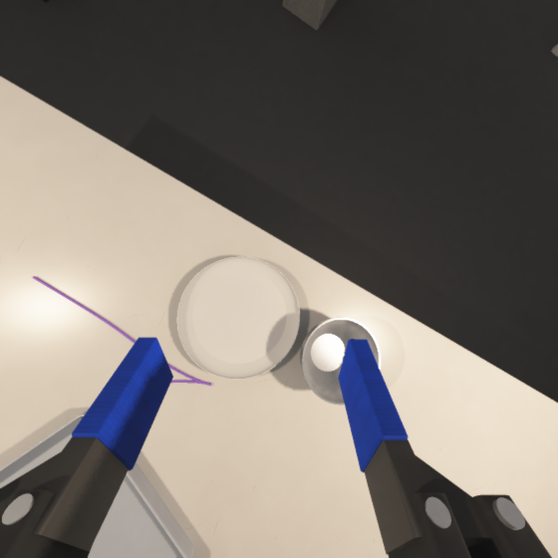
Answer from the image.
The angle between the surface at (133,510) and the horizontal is 0 deg.
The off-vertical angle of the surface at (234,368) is 62 deg.
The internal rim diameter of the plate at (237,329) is 21.6 cm.
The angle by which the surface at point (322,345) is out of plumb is 90 deg.
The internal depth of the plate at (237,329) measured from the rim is 1.7 cm.
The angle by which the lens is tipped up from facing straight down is 12 deg.
